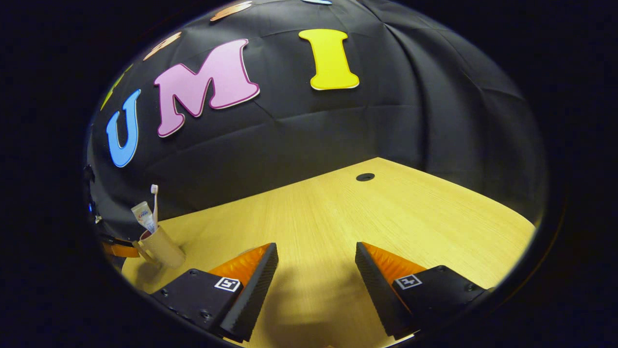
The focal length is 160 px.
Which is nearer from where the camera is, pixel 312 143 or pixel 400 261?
pixel 400 261

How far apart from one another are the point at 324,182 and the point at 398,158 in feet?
1.053

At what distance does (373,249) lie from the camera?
0.383 ft

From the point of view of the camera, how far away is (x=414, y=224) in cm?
18.8

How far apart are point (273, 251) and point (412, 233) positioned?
0.190m

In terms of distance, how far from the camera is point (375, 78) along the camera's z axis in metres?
0.403

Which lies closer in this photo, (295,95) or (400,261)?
(400,261)

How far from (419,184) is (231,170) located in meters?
0.524

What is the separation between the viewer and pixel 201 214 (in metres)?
0.460

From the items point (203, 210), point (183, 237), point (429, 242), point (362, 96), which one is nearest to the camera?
point (429, 242)

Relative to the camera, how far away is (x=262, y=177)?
494 millimetres

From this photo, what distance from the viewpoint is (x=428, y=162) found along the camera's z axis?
18.26 inches

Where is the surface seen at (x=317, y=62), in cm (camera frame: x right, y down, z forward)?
(2.7, -38.6, 35.8)

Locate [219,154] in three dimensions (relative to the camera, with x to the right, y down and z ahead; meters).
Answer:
(-0.276, -0.069, 0.424)

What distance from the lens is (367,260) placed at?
0.101 metres

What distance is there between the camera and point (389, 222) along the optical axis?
215mm

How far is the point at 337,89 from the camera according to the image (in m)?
0.412

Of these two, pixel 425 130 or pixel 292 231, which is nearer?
pixel 292 231

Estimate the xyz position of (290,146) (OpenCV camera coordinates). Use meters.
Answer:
(-0.057, -0.096, 0.468)

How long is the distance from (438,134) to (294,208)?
56.2 centimetres

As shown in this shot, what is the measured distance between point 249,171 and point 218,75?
1.219 ft

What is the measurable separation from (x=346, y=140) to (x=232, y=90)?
40.0 centimetres

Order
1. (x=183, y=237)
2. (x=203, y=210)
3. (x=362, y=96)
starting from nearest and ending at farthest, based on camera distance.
(x=183, y=237) < (x=362, y=96) < (x=203, y=210)
